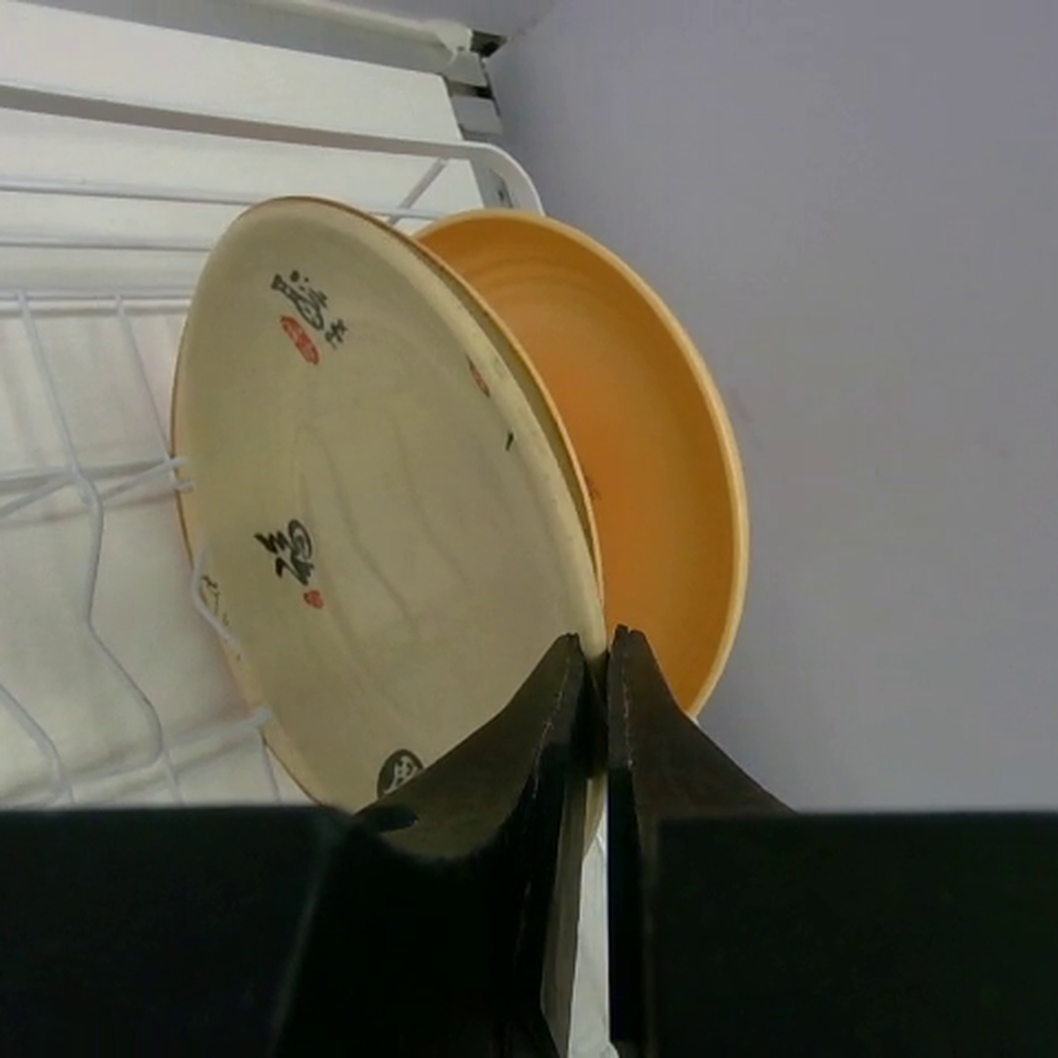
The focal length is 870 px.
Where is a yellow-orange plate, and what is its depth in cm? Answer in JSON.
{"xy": [640, 463], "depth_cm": 26.8}
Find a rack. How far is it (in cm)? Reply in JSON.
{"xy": [34, 554], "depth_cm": 29.5}
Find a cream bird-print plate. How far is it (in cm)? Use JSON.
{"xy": [366, 508], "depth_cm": 21.4}
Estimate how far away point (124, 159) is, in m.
0.346
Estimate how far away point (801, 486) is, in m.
0.461
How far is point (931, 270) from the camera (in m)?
0.390
